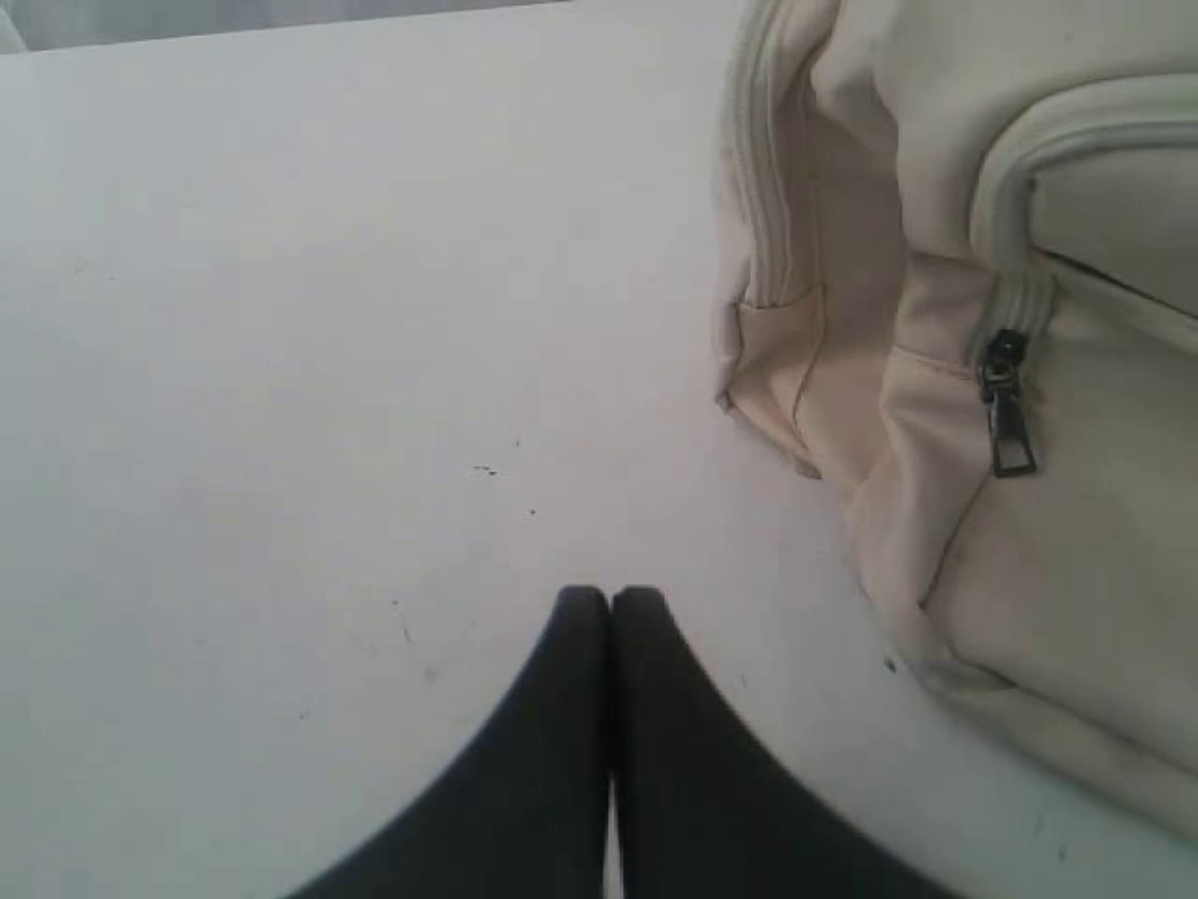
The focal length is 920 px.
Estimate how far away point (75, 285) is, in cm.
42.7
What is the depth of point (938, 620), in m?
0.241
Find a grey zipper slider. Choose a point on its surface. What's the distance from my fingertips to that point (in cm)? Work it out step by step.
Where the fingertips would meet: at (608, 653), depth ≈ 12.0 cm
Grey zipper slider: at (1013, 459), depth ≈ 25.5 cm
Forward = object depth - fingertip depth = 25.5 - 12.0 = 13.5 cm
Right of the fingertips ≈ 11.3 cm
Down from the fingertips ≈ -1.8 cm
Total distance = sqrt(forward^2 + right^2 + down^2) = sqrt(13.5^2 + 11.3^2 + (-1.8)^2) = 17.7 cm
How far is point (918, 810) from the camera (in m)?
0.227
